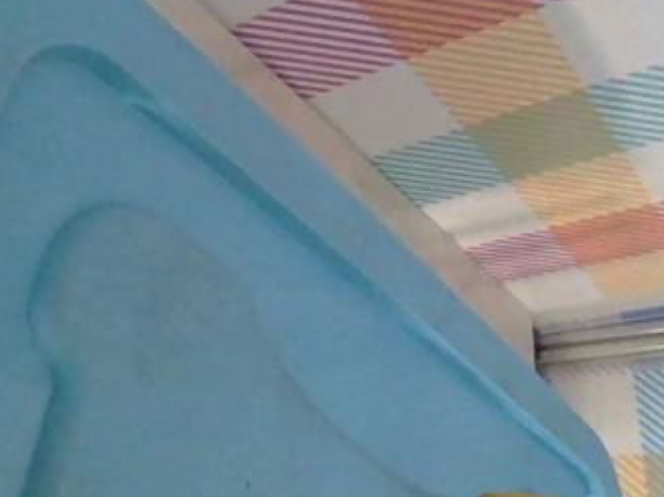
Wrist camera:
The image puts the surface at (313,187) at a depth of 7 inches.
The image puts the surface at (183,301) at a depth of 6 inches.
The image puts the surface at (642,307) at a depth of 35 inches.
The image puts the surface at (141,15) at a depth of 6 inches.
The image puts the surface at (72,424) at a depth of 5 inches.
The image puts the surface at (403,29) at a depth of 20 inches.
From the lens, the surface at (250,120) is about 7 inches away.
